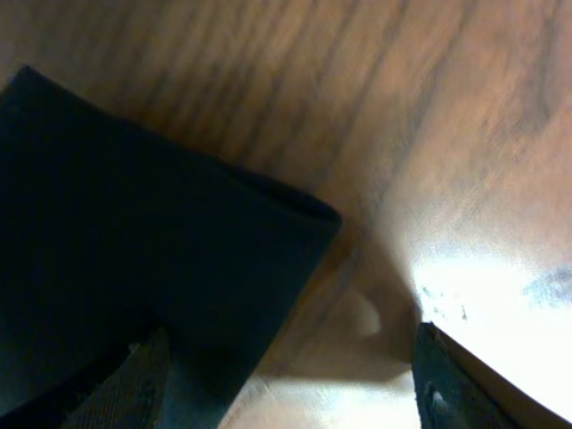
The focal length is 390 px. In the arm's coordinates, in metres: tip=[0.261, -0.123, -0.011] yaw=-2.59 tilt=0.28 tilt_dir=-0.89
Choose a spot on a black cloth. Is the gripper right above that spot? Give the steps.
Black cloth: pixel (97, 236)
Spot straight below the gripper: (290, 347)
Offset right in the picture ≈ -0.047 m
Offset up in the picture ≈ 0.028 m
Picture right, in the arm's axes = (cos(yaw), sin(yaw)) = (cos(-2.59), sin(-2.59)) = (-0.852, -0.524)
Picture up, in the arm's axes = (-sin(yaw), cos(yaw)) = (0.524, -0.852)
Move = offset right · picture right + offset up · picture up = -0.047 · (-0.852, -0.524) + 0.028 · (0.524, -0.852) = (0.055, 0.001) m
Target = tip + move = (0.261, -0.123) + (0.055, 0.001) = (0.316, -0.122) m
Distance to move = √(0.055² + 0.001²) = 0.055 m
Lined up (within 0.02 m)? 0.055 ≥ 0.02, so no
